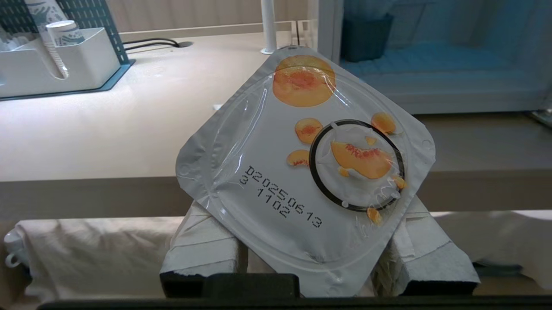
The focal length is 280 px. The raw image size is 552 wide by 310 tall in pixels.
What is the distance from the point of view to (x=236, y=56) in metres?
0.759

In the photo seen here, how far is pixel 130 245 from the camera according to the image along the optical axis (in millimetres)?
720

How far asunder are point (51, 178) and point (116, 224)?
1.186 feet

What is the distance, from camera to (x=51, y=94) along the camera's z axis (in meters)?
0.641

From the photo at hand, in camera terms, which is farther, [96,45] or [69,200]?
[96,45]

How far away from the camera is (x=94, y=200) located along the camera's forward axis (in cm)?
43.5

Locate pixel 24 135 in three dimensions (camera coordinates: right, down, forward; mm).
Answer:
(-462, -39, 511)

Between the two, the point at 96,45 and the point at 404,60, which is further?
the point at 96,45

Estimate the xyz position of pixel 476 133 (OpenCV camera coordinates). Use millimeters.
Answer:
(305, -37, 428)

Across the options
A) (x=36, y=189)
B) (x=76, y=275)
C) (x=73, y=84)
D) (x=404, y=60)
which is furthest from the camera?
(x=76, y=275)

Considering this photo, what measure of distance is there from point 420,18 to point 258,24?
514mm

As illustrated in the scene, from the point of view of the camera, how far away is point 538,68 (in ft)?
1.393

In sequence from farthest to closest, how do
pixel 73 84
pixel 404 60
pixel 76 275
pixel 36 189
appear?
pixel 76 275 → pixel 73 84 → pixel 404 60 → pixel 36 189

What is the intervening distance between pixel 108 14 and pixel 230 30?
358 mm

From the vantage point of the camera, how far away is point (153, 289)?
752 mm

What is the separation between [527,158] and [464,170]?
0.094 metres

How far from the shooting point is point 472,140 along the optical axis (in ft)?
1.368

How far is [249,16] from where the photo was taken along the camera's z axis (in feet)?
2.974

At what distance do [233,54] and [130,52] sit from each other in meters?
0.335

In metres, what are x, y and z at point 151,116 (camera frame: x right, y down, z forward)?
(-0.239, -0.076, 0.531)

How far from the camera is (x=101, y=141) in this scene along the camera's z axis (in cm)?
47.8

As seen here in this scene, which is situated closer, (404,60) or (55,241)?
(404,60)

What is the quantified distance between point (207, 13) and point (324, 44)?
666 millimetres
